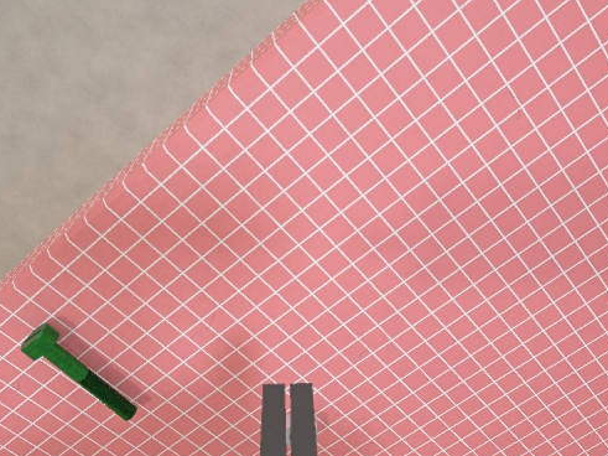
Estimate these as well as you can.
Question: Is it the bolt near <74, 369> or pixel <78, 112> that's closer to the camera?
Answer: The bolt near <74, 369> is closer to the camera.

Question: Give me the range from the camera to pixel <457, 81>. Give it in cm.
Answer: 15.2 centimeters.

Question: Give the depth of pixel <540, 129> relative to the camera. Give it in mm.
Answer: 160 millimeters from the camera.

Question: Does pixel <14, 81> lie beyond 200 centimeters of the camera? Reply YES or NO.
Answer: NO

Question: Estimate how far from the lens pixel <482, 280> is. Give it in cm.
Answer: Estimated at 18.3 centimeters.

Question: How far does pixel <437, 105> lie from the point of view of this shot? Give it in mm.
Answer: Its depth is about 155 millimeters.

